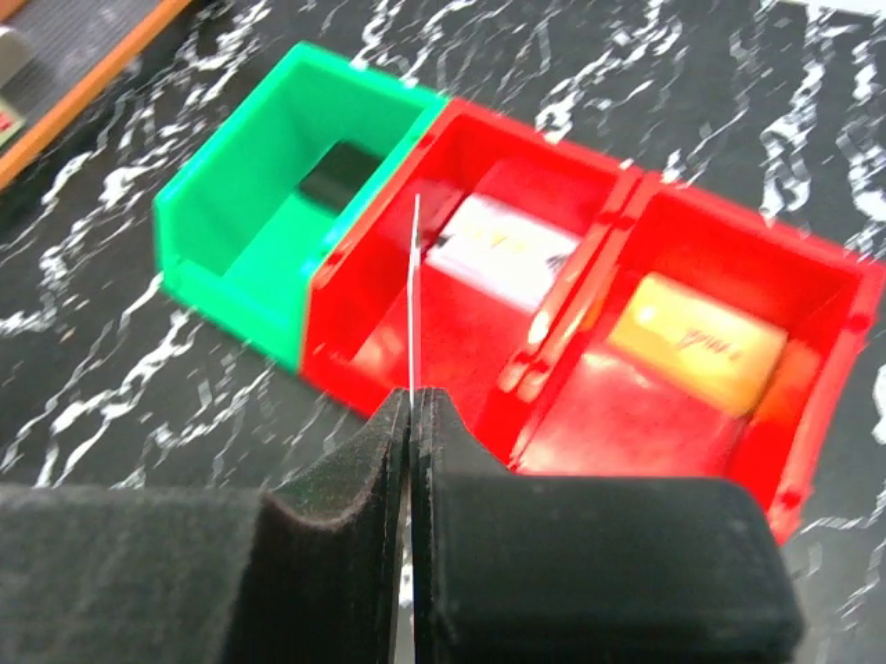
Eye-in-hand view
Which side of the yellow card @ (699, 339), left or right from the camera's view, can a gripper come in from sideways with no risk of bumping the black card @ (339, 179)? Right.
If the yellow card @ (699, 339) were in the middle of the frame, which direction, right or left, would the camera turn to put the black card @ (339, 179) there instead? Left.
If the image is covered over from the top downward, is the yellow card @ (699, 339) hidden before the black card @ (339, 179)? No.
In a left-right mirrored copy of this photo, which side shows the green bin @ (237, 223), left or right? Right.
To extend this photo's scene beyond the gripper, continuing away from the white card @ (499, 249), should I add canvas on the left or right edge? Left.
